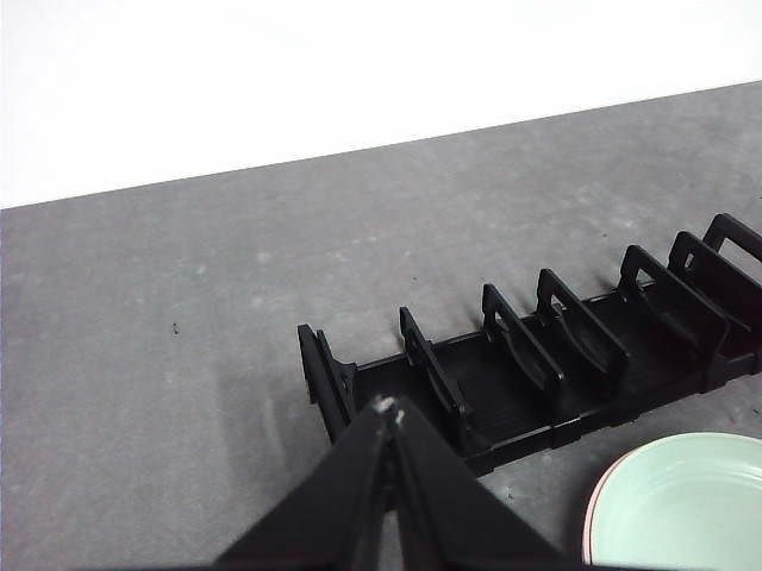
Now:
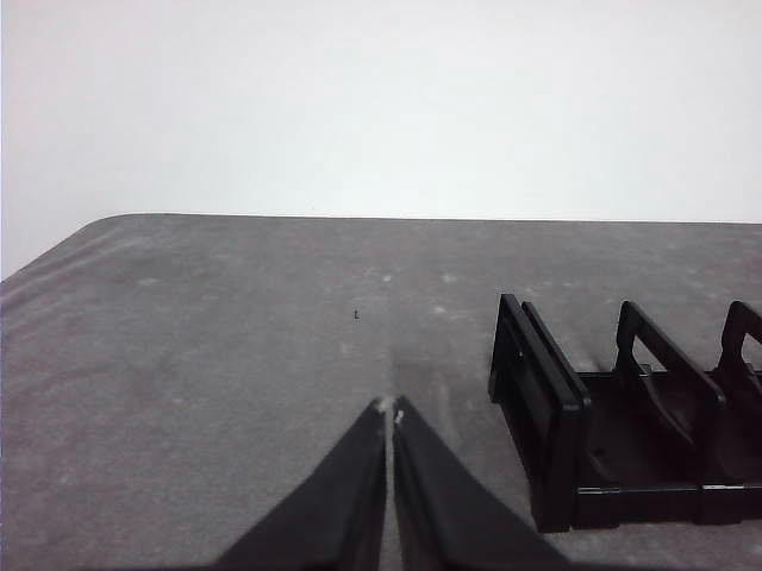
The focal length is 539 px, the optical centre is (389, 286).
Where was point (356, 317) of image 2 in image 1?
[176, 331]
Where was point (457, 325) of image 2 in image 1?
[275, 317]
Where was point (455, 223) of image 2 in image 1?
[263, 171]
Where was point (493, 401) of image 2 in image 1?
[312, 402]
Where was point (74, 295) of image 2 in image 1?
out of view
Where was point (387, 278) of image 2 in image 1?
[201, 270]
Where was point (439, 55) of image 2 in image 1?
out of view
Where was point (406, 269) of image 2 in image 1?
[219, 252]
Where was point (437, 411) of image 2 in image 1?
[264, 427]
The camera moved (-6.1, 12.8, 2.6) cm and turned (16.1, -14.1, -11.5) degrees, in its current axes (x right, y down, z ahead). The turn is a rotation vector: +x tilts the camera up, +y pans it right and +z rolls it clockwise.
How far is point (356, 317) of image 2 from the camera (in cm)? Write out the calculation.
In image 1: (176, 331)
Lens distortion: small
Without the rotation = (176, 331) rotated by (-16.1, 14.1, 11.5) degrees = (292, 452)
Disparity in y = 452 − 317 = 135 px
Pixels from centre = 452 − 286 = 166 px
Depth = (focal length × move down − pixels from centre × move ahead) ÷ disparity = (539 × 12.8 − 166 × 2.6) ÷ 135 = (6899.2 − 431.6) ÷ 135 = 6467.6 ÷ 135 = 47.9 cm
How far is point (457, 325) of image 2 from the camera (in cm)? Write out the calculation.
In image 1: (275, 317)
Lens distortion: small
Without the rotation = (275, 317) rotated by (-16.1, 14.1, 11.5) degrees = (387, 462)
Disparity in y = 462 − 325 = 137 px
Pixels from centre = 462 − 286 = 176 px
Depth = (focal length × move down − pixels from centre × move ahead) ÷ disparity = (539 × 12.8 − 176 × 2.6) ÷ 137 = (6899.2 − 457.6) ÷ 137 = 6441.6 ÷ 137 = 47.0 cm
